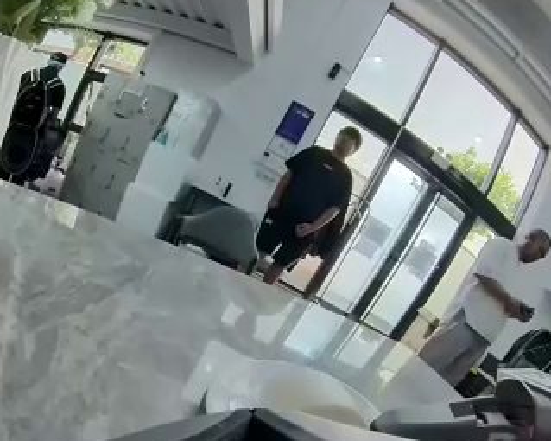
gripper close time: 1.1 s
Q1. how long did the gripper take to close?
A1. The gripper took 1.1 s to close.

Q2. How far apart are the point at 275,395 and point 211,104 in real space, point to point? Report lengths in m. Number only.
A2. 2.94

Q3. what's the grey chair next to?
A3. the marble-look table

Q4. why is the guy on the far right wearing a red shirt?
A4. His shirt is white, not red.

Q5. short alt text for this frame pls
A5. Tilted view of people in a bright lobby

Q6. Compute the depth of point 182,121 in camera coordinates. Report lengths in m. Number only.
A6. 2.69

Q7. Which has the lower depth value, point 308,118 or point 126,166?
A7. point 126,166

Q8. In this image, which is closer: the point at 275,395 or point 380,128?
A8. point at 275,395

